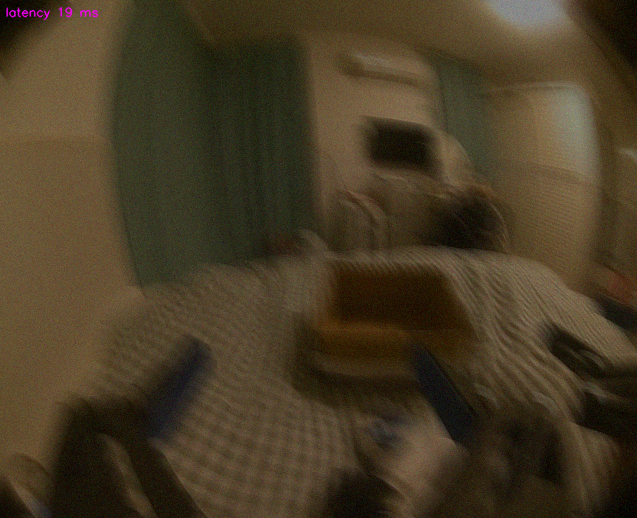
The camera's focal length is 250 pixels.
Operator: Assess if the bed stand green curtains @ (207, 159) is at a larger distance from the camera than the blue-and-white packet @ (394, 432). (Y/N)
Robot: Y
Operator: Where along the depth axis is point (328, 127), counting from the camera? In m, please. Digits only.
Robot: 2.04
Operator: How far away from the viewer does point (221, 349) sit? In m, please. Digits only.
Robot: 0.31
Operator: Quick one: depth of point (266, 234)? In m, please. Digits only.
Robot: 2.43
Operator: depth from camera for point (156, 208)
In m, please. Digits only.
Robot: 1.00
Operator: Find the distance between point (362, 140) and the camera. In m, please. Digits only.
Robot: 2.09
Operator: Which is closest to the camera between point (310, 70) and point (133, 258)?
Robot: point (133, 258)
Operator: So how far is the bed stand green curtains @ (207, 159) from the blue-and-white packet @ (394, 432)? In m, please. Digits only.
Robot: 2.25
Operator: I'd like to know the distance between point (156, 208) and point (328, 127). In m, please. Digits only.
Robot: 1.75
